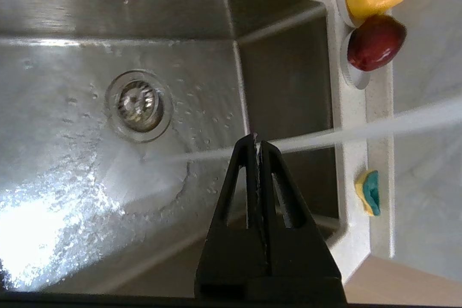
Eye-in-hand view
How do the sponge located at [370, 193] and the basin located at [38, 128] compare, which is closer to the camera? The basin is closest.
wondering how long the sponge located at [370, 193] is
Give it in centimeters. That's around 9.2 cm.
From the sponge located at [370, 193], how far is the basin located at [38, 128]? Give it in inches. That's roughly 22.5 in.
